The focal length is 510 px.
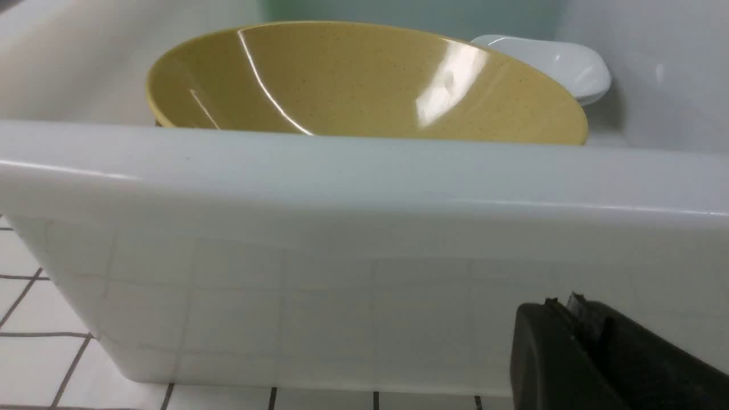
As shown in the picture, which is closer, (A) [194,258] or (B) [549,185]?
(B) [549,185]

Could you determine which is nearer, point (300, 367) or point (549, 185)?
point (549, 185)

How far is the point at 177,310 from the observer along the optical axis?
0.198m

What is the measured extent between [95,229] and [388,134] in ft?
0.710

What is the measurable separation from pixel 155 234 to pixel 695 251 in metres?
0.144

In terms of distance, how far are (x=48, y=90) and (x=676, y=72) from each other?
0.406 metres

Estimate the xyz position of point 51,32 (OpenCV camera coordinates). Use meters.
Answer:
(-0.127, -0.072, 0.208)

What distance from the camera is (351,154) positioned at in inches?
5.59

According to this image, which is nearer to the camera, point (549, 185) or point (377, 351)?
point (549, 185)

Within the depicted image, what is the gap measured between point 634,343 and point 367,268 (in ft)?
0.303

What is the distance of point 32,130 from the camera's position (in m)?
0.143

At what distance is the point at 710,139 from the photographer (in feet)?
1.131

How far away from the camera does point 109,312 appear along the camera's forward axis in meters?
0.203

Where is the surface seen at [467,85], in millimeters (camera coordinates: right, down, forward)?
(65, -82, 335)

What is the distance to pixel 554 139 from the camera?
0.258m

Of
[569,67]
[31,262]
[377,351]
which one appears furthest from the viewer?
[569,67]

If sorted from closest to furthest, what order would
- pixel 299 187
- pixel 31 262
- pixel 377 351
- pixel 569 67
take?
pixel 299 187
pixel 377 351
pixel 31 262
pixel 569 67

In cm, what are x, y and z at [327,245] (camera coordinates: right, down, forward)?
(-1.0, 0.9, 13.6)

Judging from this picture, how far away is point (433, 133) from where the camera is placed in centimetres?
33.9

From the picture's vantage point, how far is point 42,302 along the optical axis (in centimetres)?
28.1

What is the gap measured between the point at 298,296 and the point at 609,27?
0.448 meters

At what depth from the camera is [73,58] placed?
0.714ft

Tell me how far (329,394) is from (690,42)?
1.158 feet
